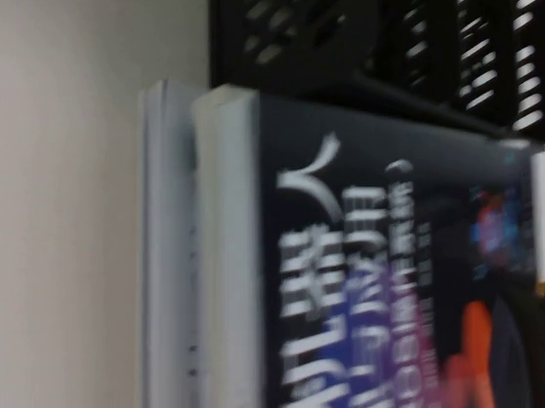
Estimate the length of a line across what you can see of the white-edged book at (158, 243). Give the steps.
True size ≈ 2.1 cm
Edge pixels: (138, 243), (196, 244)
Apparent size = √((196 − 138)² + (244 − 243)²) = 58 px
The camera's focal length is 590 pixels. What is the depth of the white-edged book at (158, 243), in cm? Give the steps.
Depth = focal length × true size / apparent size = 590 × 2.1 / 58 = 21.4 cm
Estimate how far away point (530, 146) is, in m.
0.416
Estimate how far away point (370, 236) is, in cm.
25.3
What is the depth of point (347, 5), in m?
0.264
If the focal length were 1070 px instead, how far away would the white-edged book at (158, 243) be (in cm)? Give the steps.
Depth = focal length × true size / apparent size = 1070 × 2.1 / 58 = 38.7 cm
